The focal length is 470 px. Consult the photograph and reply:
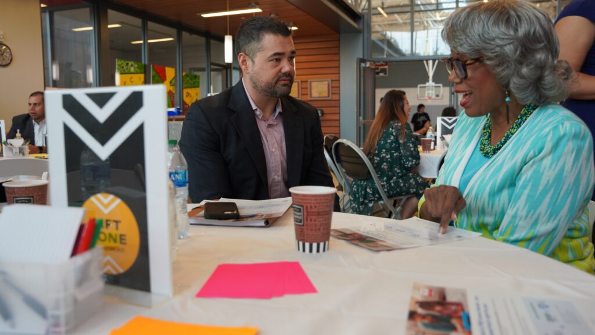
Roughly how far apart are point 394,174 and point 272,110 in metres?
2.06

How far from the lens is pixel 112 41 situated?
8.52m

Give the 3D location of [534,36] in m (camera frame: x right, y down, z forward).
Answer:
(0.69, -0.38, 1.38)

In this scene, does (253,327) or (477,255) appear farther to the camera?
(477,255)

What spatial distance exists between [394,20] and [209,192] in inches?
447

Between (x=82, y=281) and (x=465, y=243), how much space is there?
0.83m

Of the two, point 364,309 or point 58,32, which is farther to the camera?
point 58,32

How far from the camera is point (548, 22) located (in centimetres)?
140

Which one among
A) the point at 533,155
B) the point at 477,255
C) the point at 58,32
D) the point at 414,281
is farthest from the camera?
the point at 58,32

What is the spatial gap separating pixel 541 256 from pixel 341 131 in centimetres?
1170

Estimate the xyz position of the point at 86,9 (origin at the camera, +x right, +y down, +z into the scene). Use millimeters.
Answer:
(-3504, -2625, 7902)

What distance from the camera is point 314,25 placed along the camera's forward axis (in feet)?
36.6

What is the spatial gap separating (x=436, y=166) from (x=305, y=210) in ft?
12.1

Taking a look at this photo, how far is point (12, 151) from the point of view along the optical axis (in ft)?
13.2

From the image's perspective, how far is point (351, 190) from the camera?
14.1 feet

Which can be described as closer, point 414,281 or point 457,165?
point 414,281

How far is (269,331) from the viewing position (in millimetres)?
652

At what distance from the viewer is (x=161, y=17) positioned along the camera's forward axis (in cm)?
967

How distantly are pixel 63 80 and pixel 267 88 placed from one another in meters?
6.52

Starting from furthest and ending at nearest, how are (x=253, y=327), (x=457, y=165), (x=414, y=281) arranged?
(x=457, y=165), (x=414, y=281), (x=253, y=327)

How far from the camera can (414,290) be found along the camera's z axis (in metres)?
0.79

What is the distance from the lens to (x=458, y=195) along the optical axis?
4.21 feet

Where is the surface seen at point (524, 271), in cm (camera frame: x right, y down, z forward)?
(43, 20, 90)
